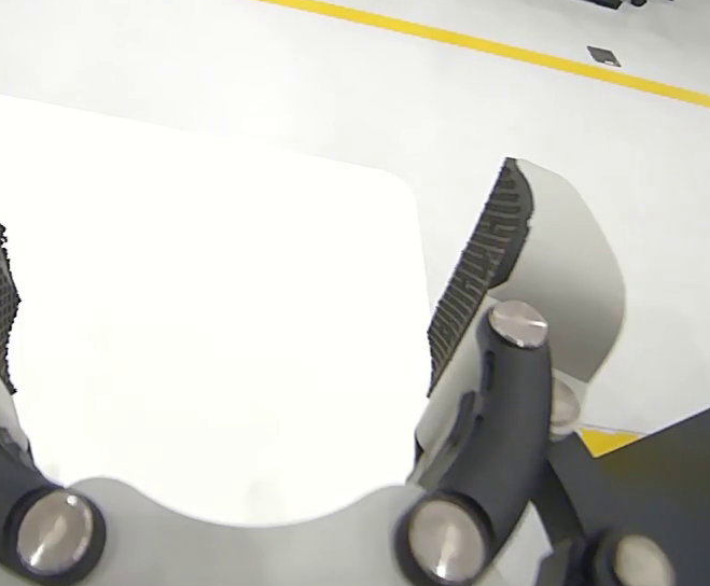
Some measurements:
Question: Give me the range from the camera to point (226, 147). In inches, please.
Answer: around 16.2 inches

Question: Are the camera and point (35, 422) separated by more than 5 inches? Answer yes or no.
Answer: yes

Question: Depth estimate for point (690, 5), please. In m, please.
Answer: around 2.746 metres

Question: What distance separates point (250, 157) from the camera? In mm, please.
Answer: around 414 millimetres

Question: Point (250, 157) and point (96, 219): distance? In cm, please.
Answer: around 13.5 centimetres

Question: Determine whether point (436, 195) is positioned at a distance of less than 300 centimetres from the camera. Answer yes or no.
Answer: yes

